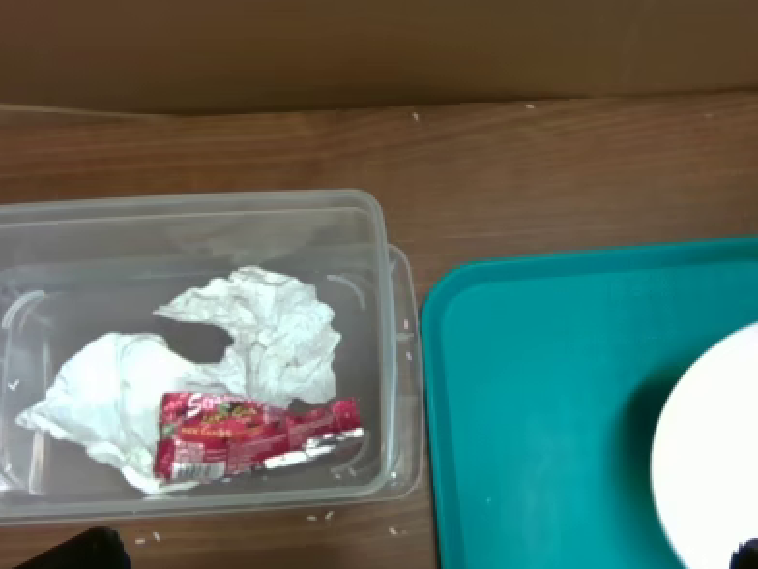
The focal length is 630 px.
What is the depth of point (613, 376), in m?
0.461
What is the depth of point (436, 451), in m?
0.441
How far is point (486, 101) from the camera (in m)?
0.523
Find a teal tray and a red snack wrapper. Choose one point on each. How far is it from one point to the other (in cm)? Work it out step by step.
Teal tray: at (569, 335), depth: about 46.9 cm
Red snack wrapper: at (229, 436), depth: about 41.5 cm
Offset across the image: about 24.6 cm
Depth offset = 46.9 - 41.5 = 5.4 cm
Straight-line distance = sqrt(offset across the image^2 + depth offset^2) = sqrt(24.6^2 + 5.4^2) = 25.2 cm
